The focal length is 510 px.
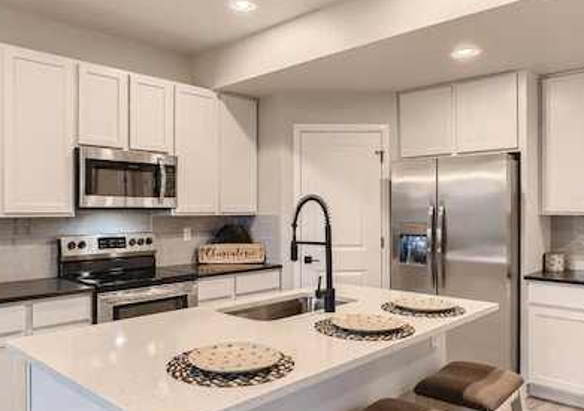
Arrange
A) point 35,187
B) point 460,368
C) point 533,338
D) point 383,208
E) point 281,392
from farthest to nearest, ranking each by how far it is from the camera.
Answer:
point 383,208
point 533,338
point 35,187
point 460,368
point 281,392

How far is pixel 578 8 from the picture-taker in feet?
8.21

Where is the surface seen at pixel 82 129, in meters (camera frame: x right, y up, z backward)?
(-1.35, 0.49, -3.22)

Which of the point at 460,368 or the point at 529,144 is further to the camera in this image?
the point at 529,144

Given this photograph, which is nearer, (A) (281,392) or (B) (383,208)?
(A) (281,392)

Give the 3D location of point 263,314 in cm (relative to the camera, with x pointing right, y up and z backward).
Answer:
(-13, -49, -226)

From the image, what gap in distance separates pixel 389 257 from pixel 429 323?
2223 millimetres

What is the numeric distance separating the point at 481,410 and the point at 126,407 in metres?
1.43

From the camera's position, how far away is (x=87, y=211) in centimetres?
348

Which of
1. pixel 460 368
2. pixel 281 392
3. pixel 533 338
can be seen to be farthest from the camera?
pixel 533 338

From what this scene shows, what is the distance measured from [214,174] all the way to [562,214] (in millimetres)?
2601

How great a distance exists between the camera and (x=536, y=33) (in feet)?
9.36

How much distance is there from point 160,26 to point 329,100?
4.85ft

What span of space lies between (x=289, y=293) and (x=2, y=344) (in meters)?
1.53

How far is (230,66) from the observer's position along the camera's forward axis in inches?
154

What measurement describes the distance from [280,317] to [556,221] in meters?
2.66

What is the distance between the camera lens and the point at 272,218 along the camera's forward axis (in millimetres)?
4265

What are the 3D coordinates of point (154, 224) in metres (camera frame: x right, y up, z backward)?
(-1.09, -0.16, -3.96)

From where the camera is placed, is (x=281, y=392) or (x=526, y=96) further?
(x=526, y=96)

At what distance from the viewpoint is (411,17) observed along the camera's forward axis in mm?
2786

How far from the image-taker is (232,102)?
420 centimetres

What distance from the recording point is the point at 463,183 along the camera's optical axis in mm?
3673

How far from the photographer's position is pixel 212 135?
13.3 ft
